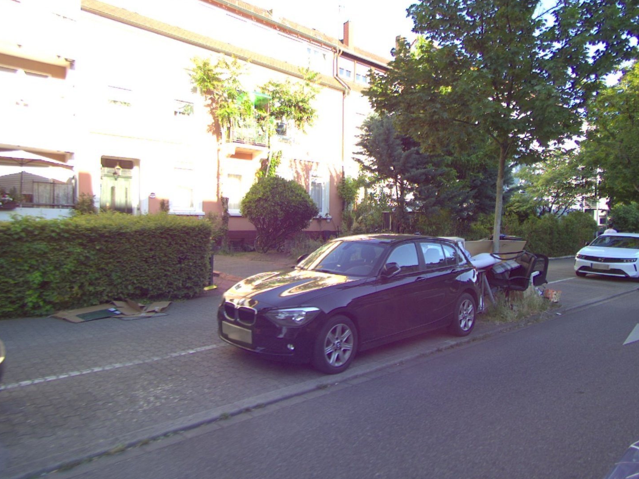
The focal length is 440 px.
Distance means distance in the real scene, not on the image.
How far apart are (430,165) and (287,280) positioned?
9647 millimetres

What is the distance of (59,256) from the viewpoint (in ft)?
23.1

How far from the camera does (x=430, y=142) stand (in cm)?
1020

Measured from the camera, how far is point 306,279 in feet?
17.0

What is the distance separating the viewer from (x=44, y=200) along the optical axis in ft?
40.9

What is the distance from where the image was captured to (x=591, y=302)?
1013 centimetres

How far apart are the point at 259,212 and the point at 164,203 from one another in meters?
3.39

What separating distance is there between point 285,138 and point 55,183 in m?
10.0

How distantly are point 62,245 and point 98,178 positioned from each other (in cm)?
832

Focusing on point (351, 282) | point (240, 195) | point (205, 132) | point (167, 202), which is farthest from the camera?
point (240, 195)

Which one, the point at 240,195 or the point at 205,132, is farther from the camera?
the point at 240,195

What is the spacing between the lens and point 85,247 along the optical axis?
7330 millimetres

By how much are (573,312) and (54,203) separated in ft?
44.1

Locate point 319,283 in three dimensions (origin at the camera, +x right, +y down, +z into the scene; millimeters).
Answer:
(-11, 475, 4996)

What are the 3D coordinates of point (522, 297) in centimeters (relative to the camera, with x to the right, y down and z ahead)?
(394, 107, 896)

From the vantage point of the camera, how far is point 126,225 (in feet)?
25.8

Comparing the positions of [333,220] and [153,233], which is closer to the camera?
[153,233]

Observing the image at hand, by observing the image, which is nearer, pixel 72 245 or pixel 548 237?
pixel 72 245

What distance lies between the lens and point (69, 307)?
742cm

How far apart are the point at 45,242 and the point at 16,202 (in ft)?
21.2

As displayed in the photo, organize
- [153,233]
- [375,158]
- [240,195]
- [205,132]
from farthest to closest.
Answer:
[240,195] > [205,132] > [375,158] > [153,233]

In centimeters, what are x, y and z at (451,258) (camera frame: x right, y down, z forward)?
(193, 27, 666)

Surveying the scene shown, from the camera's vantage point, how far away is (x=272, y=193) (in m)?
15.4
